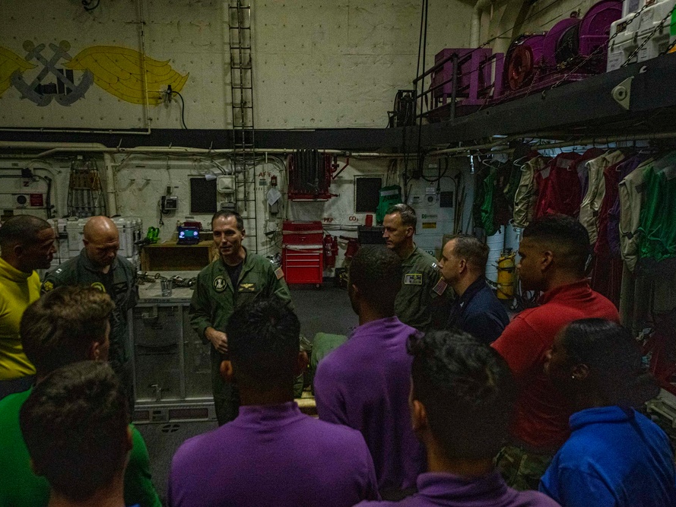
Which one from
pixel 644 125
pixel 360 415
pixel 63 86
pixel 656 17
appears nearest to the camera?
pixel 360 415

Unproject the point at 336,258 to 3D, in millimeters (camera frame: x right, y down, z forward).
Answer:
(-40, 100, 9894)

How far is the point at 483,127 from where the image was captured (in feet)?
18.6

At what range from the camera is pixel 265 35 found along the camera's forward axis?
31.1ft

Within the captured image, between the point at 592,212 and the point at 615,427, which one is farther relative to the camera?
the point at 592,212

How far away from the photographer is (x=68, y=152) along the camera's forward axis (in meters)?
8.93

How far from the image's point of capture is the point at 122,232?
6.99 m

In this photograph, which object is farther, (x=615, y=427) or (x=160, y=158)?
(x=160, y=158)

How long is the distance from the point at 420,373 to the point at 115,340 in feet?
8.92

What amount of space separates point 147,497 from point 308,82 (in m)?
9.47

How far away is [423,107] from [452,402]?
10260 millimetres

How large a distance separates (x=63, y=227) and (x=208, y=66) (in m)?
4.68

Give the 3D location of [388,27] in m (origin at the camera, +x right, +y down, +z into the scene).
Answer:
(1.10, -4.92, 9.69)

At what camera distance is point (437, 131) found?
7.35 m

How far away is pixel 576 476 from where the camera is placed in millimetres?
1283

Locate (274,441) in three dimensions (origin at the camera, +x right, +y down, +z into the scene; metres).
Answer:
(-0.17, 0.51, 1.19)

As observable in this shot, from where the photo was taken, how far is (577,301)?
1979mm

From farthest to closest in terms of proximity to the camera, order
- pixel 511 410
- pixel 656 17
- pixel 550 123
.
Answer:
pixel 550 123 → pixel 656 17 → pixel 511 410

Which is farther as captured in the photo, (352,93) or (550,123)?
(352,93)

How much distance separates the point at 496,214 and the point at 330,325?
3.20 meters

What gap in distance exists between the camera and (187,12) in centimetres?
919

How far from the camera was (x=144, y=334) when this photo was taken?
4.13 meters

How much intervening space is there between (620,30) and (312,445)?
170 inches
